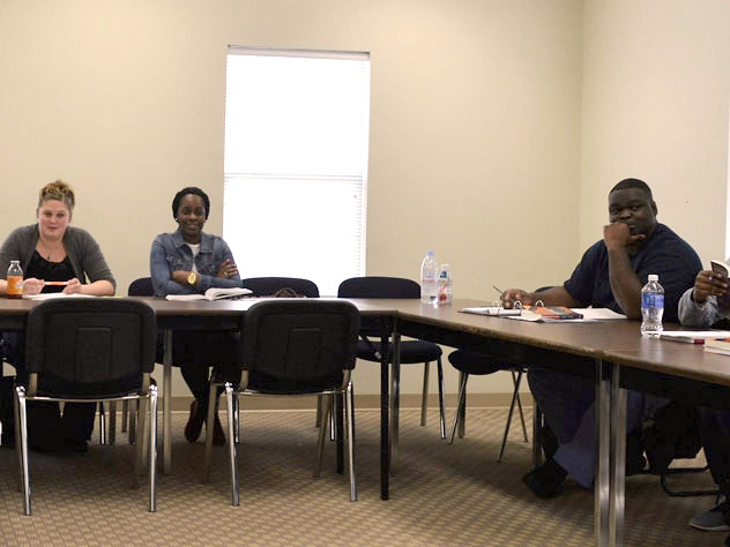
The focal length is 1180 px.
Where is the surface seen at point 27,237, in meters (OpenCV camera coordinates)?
(-1.59, -0.17, 5.62)

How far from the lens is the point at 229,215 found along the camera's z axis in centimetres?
706

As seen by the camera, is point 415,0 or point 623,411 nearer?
point 623,411

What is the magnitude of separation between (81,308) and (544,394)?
1760 mm

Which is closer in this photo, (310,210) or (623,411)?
(623,411)

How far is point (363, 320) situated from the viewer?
17.4 ft

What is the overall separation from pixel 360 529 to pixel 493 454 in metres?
1.67

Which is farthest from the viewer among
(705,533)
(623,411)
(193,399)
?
(193,399)

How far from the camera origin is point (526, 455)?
5795mm

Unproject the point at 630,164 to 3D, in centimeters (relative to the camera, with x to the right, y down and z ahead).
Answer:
(156, -64, 692)

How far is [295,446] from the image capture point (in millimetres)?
5917

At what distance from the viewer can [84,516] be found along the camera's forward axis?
14.4 feet

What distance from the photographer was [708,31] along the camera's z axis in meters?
6.15

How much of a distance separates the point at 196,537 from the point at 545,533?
48.2 inches

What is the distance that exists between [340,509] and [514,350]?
3.59ft

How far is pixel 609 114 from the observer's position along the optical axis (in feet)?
23.5

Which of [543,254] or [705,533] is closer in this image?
[705,533]

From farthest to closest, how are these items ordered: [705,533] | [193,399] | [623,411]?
1. [193,399]
2. [705,533]
3. [623,411]

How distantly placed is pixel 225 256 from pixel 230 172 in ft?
4.02

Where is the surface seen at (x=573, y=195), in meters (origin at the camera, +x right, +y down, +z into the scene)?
(1.33, -0.50, 7.50)

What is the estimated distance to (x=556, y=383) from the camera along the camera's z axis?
14.8 ft

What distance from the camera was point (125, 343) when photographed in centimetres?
443

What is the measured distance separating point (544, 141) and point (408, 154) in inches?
35.5
